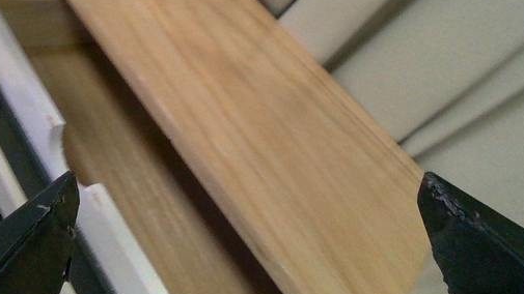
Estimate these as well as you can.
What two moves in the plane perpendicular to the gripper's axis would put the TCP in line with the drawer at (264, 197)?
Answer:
To center the drawer at (264, 197) on the tool axis, the gripper moves 26 mm right and 114 mm down.
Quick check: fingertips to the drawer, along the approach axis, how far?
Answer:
Projected onto the approach axis, the distance from the fingertips to the drawer comes to 112 mm.
